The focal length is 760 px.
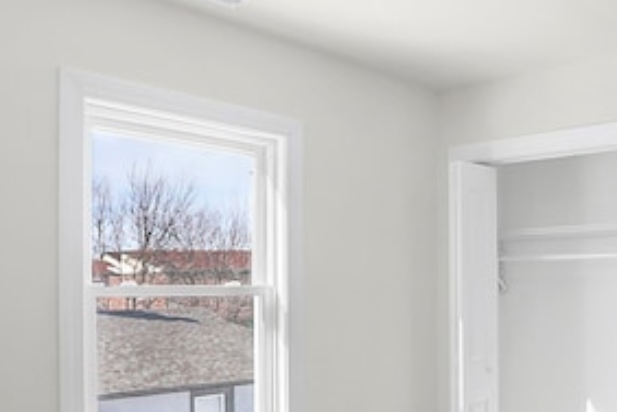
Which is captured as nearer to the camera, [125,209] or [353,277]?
[125,209]

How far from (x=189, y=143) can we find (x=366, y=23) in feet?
2.95

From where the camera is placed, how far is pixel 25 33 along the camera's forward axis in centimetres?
285

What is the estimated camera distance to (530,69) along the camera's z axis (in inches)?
151

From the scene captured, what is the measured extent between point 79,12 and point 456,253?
6.54ft

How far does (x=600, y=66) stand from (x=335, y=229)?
1495mm

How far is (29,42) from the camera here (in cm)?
286

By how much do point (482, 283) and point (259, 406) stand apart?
4.44ft

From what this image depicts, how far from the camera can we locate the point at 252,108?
136 inches

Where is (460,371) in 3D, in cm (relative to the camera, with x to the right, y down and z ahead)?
(79, 85, 380)

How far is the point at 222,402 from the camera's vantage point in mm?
3341

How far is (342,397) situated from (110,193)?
1.44 metres

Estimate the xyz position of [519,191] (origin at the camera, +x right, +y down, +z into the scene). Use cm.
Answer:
(129, -9, 456)

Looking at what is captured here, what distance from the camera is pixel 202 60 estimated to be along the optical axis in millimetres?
3303

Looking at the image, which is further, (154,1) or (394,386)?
(394,386)

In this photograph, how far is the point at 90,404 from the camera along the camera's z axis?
2917 mm

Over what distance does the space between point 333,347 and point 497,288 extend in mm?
1141

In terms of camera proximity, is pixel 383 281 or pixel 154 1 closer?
pixel 154 1

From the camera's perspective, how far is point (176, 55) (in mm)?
3219

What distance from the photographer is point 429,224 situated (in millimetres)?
4201

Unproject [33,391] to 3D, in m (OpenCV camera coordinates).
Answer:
(-0.92, 0.64, 2.69)
